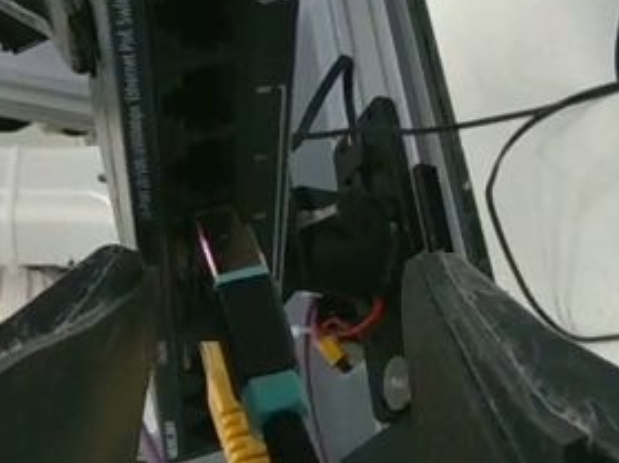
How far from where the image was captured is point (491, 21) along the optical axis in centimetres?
54.0

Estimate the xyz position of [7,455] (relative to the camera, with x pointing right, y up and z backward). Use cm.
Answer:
(-2.3, -1.7, -7.6)

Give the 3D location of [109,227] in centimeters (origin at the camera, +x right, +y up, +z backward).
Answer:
(-10.3, 0.3, -49.9)

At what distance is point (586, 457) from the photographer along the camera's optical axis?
0.07m

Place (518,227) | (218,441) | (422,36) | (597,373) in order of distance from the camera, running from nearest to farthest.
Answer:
(597,373)
(218,441)
(518,227)
(422,36)

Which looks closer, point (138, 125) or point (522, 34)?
point (138, 125)

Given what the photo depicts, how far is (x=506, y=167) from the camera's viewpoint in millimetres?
512

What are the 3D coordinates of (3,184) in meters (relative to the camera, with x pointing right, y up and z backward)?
(-0.157, 0.024, -0.490)

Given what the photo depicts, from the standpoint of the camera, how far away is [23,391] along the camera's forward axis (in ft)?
0.29

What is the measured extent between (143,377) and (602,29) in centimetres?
37.6

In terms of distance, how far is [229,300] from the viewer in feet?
0.46

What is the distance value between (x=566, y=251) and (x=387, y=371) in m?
0.15

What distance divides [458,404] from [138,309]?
0.05m

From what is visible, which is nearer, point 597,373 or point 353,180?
point 597,373

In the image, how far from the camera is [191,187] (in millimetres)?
142

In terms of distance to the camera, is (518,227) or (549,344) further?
(518,227)

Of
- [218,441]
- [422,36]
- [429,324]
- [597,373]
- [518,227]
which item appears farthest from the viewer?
[422,36]

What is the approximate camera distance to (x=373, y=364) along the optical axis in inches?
23.09

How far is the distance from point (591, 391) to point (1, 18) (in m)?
0.32

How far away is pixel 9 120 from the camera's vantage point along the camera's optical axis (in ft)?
2.70

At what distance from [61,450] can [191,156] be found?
56mm

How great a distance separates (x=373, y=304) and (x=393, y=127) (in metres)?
0.11

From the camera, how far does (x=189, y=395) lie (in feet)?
0.63
